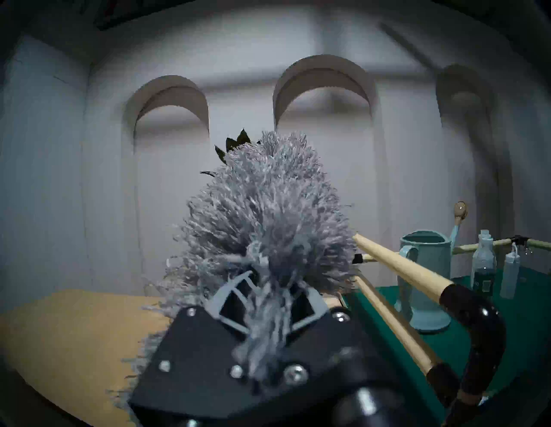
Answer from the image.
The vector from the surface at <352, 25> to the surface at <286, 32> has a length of 2 ft.
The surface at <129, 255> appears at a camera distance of 5 ft.
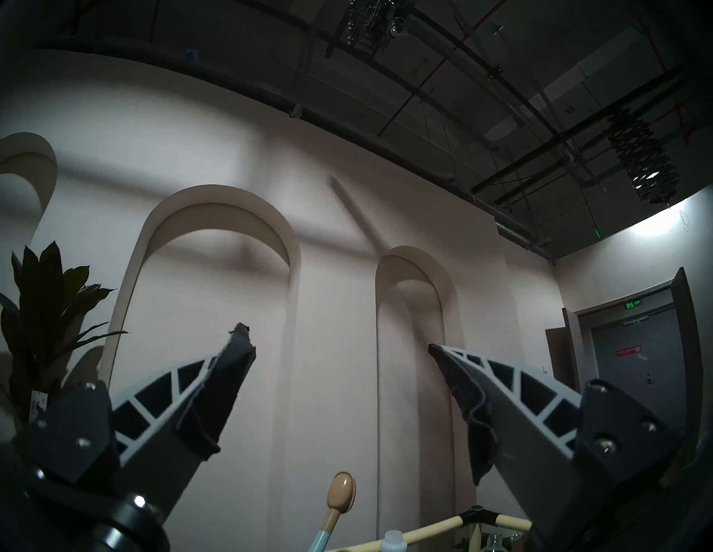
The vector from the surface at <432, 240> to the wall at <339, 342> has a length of 4 ft.
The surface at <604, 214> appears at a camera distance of 12 ft.
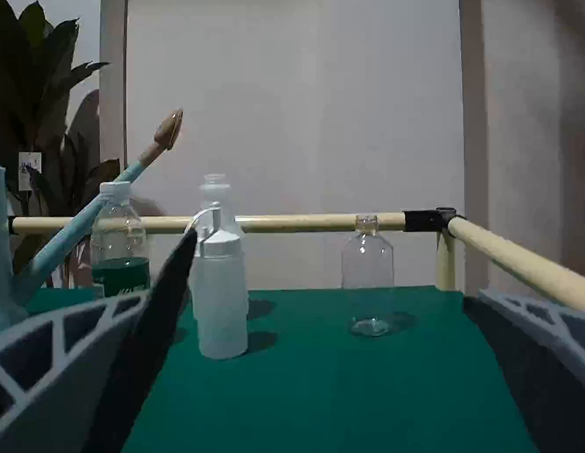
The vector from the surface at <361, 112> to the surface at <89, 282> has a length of 4 ft.
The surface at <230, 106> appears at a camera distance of 5 ft.
